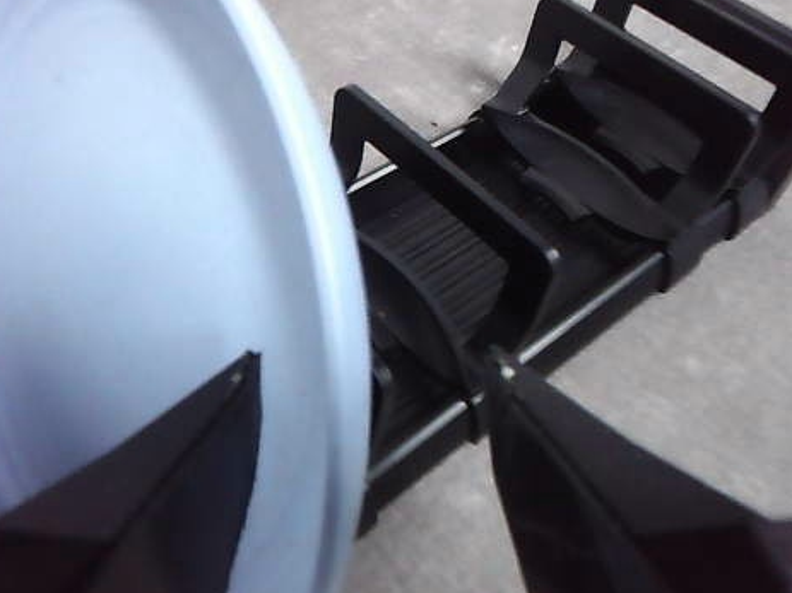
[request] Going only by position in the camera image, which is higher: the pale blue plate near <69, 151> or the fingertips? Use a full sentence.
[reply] The pale blue plate near <69, 151> is higher in the camera image.
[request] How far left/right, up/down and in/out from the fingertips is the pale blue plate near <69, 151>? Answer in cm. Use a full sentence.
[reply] The end effector reaches the pale blue plate near <69, 151> with its fingertips after moving 8 centimeters left, 2 centimeters up and 8 centimeters forward.
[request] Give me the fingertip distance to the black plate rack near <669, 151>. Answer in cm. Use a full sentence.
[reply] The Euclidean distance from the gripper fingertips to the black plate rack near <669, 151> is 25 centimeters.
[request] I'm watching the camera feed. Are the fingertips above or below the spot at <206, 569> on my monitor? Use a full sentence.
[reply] In the shot, the fingertips are above the spot at <206, 569>.
